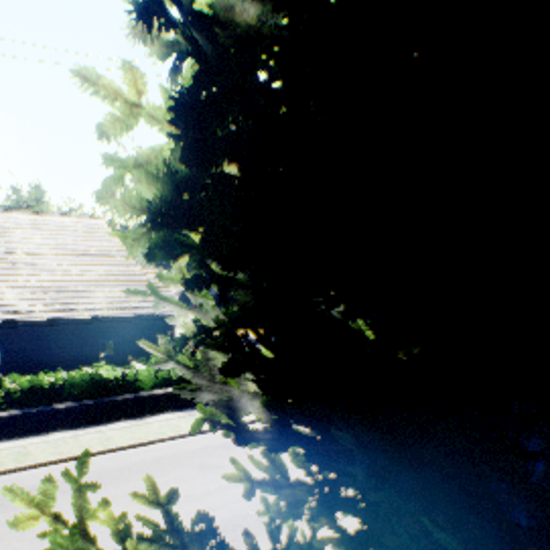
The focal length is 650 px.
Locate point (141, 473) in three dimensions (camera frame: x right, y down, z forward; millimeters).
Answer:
(-3290, 4882, 15220)

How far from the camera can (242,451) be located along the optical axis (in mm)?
17662

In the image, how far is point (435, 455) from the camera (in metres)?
3.08

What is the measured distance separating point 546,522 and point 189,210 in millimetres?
2322

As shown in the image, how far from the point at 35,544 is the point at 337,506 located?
840 cm

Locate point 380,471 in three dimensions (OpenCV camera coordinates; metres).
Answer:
(0.43, 0.80, 2.63)

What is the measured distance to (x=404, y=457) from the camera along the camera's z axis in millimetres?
2985

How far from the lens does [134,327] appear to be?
25860 millimetres

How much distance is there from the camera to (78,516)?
3349 mm

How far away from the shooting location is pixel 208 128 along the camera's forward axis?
2323 mm

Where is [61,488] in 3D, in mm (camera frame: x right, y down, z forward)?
(-4892, 4862, 13909)

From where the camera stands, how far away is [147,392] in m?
22.6

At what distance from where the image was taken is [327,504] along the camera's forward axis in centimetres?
443

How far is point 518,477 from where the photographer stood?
3.12 metres
